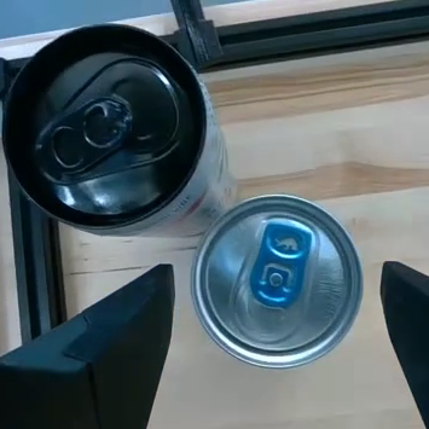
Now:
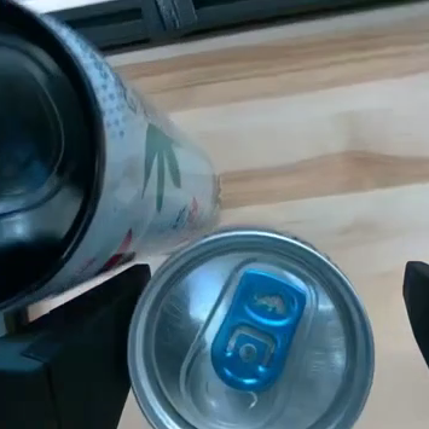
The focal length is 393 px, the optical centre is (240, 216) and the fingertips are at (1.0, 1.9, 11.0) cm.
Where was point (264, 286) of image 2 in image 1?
[283, 231]
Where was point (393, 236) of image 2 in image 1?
[379, 233]
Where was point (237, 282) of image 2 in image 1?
[265, 231]
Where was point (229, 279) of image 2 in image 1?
[260, 230]
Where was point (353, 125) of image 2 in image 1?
[348, 141]
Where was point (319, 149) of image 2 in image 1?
[321, 160]
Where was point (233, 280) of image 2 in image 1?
[263, 230]
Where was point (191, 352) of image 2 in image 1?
[236, 282]
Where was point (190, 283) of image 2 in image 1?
[237, 235]
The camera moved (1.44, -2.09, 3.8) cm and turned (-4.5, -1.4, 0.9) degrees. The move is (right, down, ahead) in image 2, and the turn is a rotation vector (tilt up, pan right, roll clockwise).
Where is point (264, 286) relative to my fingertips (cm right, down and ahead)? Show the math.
In image 1: (283, 231)
Lens distortion: small
Corrected for the turn = (283, 231) rotated by (4.5, 1.4, -0.9) degrees = (293, 199)
Parallax in y = 199 - 286 = -87 px
Pixels from centre = 199 - 216 = -17 px
Depth = (focal length * move down - pixels from centre * move ahead) / parallax = (393 * (-2.09) - (-17) * 3.8) / (-87) = (-821.37 - (-64.6)) / (-87) = -756.77 / (-87) = 8.7 cm
Right of the camera = (x - centre x) * depth / focal length = (264 - 240) * 8.7 / 393 = 0.5 cm
Down from the camera = (y - centre y) * depth / focal length = (286 - 216) * 8.7 / 393 = 1.5 cm
Offset = (right, down, depth) - fingertips = (0.5, 1.5, 8.7) - (1.0, 1.9, 11.0) = (-0.5, -0.4, -2.3) cm
Would closing now pinch that exact spot? maybe
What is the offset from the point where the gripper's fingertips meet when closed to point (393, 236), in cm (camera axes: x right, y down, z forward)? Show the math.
In image 1: (379, 233)
Lens distortion: small
Corrected for the turn = (379, 233) rotated by (4.5, 1.4, -0.9) degrees = (390, 200)
Parallax in y = 200 - 236 = -36 px
Pixels from centre = 200 - 216 = -16 px
Depth = (focal length * move down - pixels from centre * move ahead) / parallax = (393 * (-2.09) - (-16) * 3.8) / (-36) = (-821.37 - (-60.8)) / (-36) = -760.57 / (-36) = 21.1 cm
Right of the camera = (x - centre x) * depth / focal length = (393 - 240) * 21.1 / 393 = 8.2 cm
Down from the camera = (y - centre y) * depth / focal length = (236 - 216) * 21.1 / 393 = 1.1 cm
Offset = (right, down, depth) - fingertips = (8.2, 1.1, 21.1) - (1.0, 1.9, 11.0) = (7.2, -0.8, 10.1) cm
Would closing now pinch that exact spot? no
